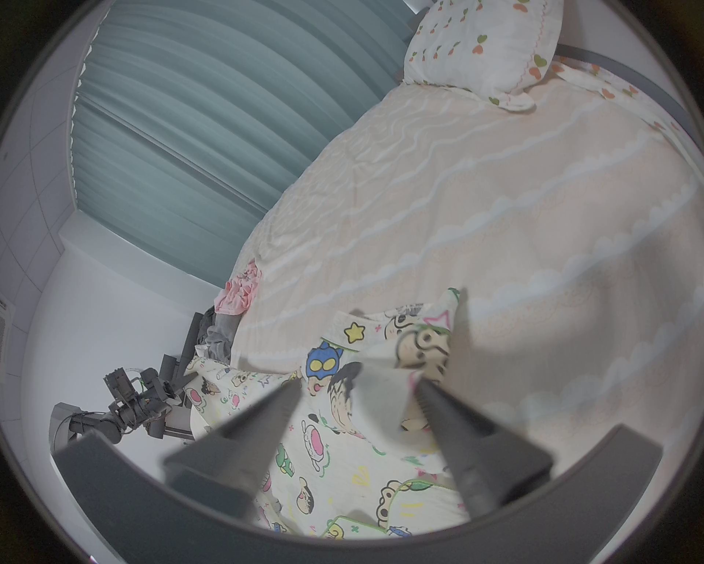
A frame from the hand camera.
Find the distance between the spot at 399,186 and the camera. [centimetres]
26.1cm
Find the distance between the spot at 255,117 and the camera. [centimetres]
87.4cm
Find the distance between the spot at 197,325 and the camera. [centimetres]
201.1cm
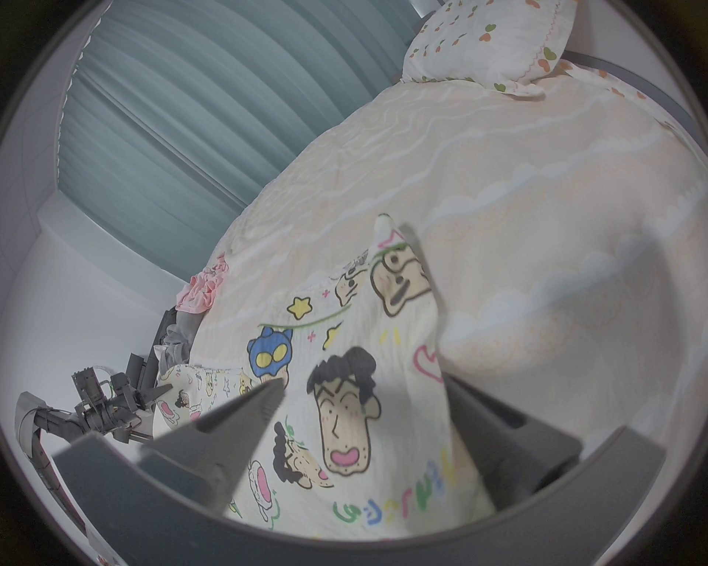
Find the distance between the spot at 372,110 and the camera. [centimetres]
47.4cm
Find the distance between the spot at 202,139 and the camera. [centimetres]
86.6cm
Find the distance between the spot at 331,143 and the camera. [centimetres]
51.7cm
